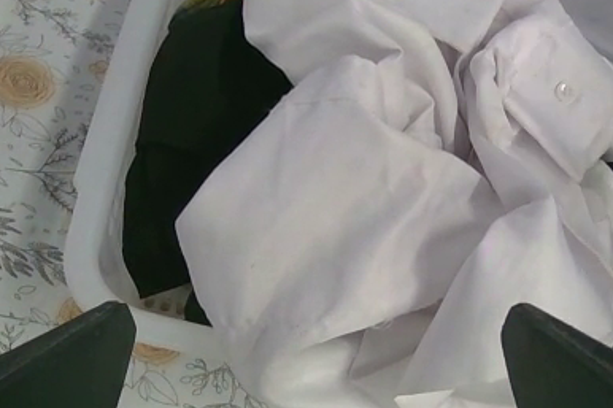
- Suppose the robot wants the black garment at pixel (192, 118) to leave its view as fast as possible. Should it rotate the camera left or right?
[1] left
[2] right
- [2]
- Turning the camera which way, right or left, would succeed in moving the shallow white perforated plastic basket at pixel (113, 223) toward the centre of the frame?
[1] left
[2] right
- [1]
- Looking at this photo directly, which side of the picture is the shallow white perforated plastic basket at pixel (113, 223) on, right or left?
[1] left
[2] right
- [1]
